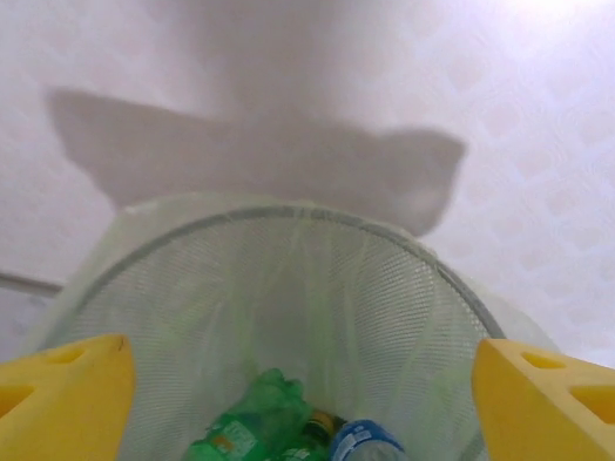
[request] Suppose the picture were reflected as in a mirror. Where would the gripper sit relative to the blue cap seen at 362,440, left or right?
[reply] Right
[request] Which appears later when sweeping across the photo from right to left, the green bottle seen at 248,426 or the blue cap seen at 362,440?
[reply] The green bottle
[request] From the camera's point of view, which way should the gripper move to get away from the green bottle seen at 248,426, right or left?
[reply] Right
